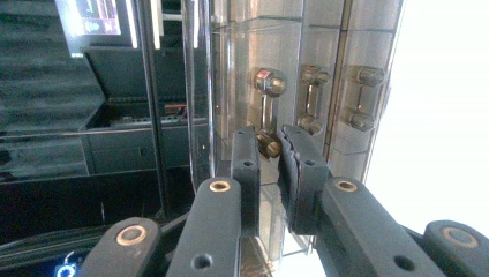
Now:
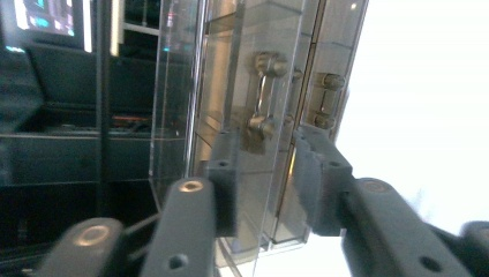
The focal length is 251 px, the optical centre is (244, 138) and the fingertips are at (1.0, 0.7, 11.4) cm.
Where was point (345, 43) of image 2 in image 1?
[384, 26]
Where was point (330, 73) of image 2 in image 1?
[366, 65]
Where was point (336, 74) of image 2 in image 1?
[373, 67]
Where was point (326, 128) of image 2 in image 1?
[366, 130]
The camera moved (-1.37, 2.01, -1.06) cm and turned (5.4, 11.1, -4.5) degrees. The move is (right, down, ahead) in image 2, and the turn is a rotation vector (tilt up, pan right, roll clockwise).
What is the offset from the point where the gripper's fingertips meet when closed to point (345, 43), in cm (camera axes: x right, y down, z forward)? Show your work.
In image 1: (384, 26)
Lens distortion: small
With the camera's turn undone = (384, 26) rotated by (-5.4, -11.1, 4.5) degrees = (329, 69)
Parallax in y = 69 - 43 = 26 px
Pixels from centre = 69 - 138 = -69 px
Depth = (focal length * move down - pixels from centre * move ahead) / parallax = (251 * 2.01 - (-69) * (-1.06)) / 26 = (504.51 - 73.14) / 26 = 431.37 / 26 = 16.6 cm
Right of the camera = (x - centre x) * depth / focal length = (345 - 244) * 16.6 / 251 = 6.7 cm
Down from the camera = (y - centre y) * depth / focal length = (43 - 138) * 16.6 / 251 = -6.3 cm
From the fingertips = (right, down, depth) - fingertips = (6.7, -6.3, 16.6) - (1.0, 0.7, 11.4) = (5.7, -7.0, 5.2) cm
If I closed now, would that point be between the fingertips? no
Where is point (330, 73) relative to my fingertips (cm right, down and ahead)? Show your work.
In image 1: (366, 65)
Lens distortion: small
With the camera's turn undone = (366, 65) rotated by (-5.4, -11.1, 4.5) degrees = (313, 101)
Parallax in y = 101 - 73 = 28 px
Pixels from centre = 101 - 138 = -37 px
Depth = (focal length * move down - pixels from centre * move ahead) / parallax = (251 * 2.01 - (-37) * (-1.06)) / 28 = (504.51 - 39.22) / 28 = 465.29 / 28 = 16.6 cm
Right of the camera = (x - centre x) * depth / focal length = (330 - 244) * 16.6 / 251 = 5.7 cm
Down from the camera = (y - centre y) * depth / focal length = (73 - 138) * 16.6 / 251 = -4.3 cm
From the fingertips = (right, down, depth) - fingertips = (5.7, -4.3, 16.6) - (1.0, 0.7, 11.4) = (4.7, -5.0, 5.2) cm
If I closed now, would that point be between the fingertips? no
